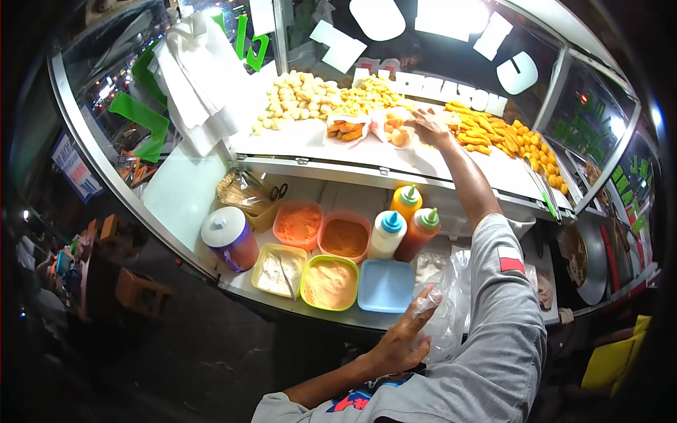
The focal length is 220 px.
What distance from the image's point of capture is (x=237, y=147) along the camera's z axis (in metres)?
0.58

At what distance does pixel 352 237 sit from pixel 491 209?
37.8 cm

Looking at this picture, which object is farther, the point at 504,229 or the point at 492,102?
the point at 492,102

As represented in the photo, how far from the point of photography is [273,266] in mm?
549

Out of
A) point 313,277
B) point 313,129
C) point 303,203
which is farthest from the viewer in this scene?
point 303,203

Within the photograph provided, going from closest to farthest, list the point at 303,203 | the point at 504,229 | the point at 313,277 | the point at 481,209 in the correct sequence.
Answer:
the point at 504,229 → the point at 481,209 → the point at 313,277 → the point at 303,203

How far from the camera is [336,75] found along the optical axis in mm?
849

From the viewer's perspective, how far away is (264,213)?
59.5 centimetres

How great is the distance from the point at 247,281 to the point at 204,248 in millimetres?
154

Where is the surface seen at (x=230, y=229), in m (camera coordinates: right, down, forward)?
(-0.253, 0.036, 0.472)

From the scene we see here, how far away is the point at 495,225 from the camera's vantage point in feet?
0.87

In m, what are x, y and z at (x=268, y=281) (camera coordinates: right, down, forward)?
(-0.178, 0.177, 0.530)

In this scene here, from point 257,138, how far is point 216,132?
20.7 centimetres

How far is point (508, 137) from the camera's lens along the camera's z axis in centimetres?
59.5

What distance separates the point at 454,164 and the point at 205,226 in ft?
1.95

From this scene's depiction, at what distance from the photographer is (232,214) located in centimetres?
49.3

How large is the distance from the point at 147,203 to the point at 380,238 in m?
0.49

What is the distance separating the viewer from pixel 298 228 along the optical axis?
589mm

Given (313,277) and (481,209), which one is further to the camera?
(313,277)

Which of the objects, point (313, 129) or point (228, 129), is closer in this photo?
point (228, 129)

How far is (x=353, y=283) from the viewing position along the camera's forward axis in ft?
1.68

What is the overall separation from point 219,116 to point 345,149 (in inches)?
12.99

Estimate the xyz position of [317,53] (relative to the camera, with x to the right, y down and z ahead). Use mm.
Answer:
(-114, -982, 1054)
